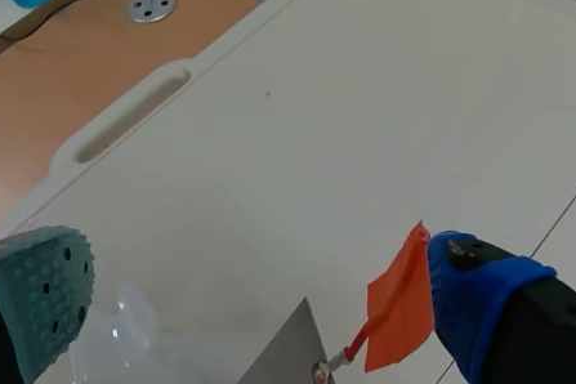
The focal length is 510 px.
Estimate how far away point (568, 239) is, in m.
0.288
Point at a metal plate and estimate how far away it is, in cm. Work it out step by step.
Location: (146, 8)
Edges: (128, 11), (175, 1)
Span in pixels = sqrt((175 - 128)^2 + (11 - 1)^2) = 48 px
Real span ≈ 7.1 cm
Depth = focal length * real span / span in pixels = 510 * 7.1 / 48 = 75.4 cm
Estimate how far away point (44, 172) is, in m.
0.622
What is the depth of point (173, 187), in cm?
32.9
